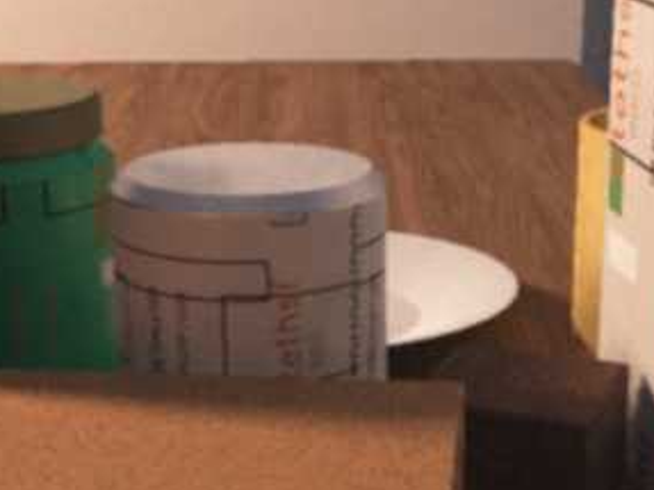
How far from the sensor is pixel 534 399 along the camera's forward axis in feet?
1.529

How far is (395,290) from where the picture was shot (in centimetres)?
69.7

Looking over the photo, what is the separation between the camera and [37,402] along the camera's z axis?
0.394 metres

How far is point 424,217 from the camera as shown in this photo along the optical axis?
84.3 cm

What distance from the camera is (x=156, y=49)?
4.510 feet

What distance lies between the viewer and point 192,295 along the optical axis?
0.411 meters
